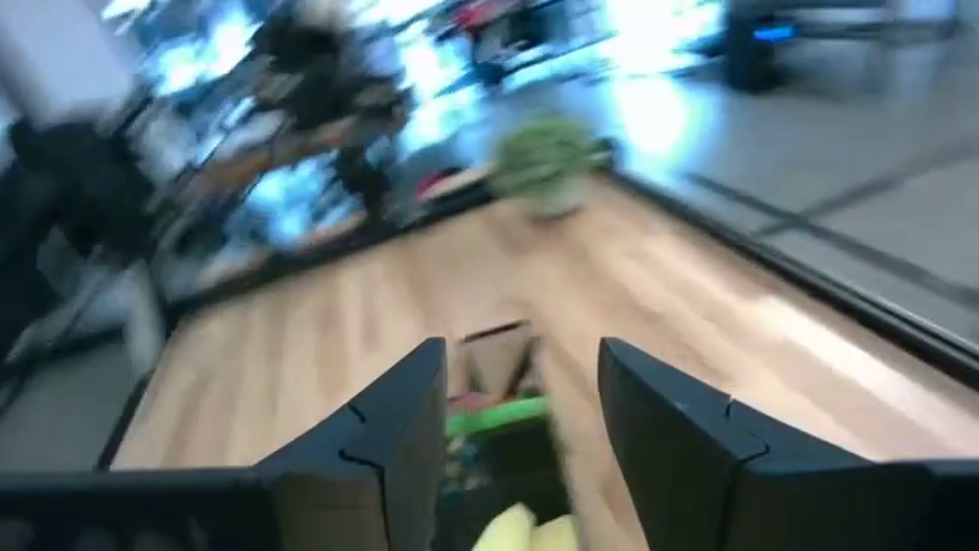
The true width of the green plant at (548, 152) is 0.15 m.
